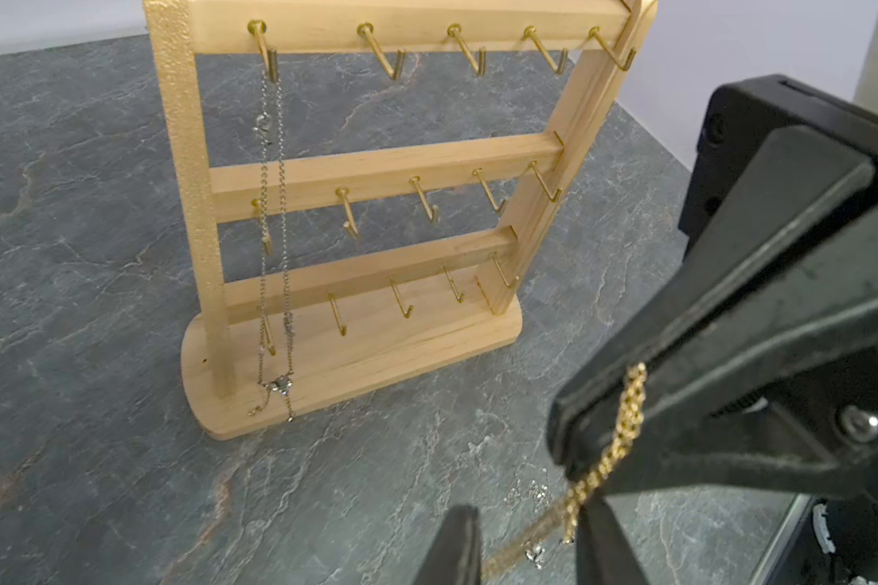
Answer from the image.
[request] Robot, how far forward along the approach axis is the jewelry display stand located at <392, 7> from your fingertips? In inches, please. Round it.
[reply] The jewelry display stand located at <392, 7> is 7in ahead.
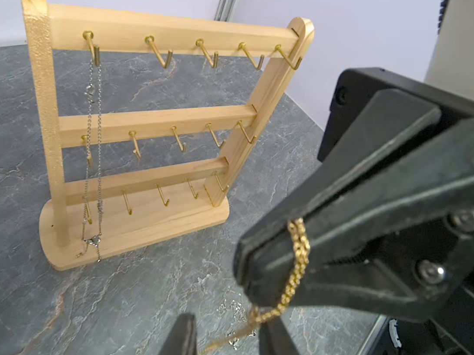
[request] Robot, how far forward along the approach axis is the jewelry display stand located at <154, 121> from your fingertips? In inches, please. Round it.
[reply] The jewelry display stand located at <154, 121> is 8in ahead.
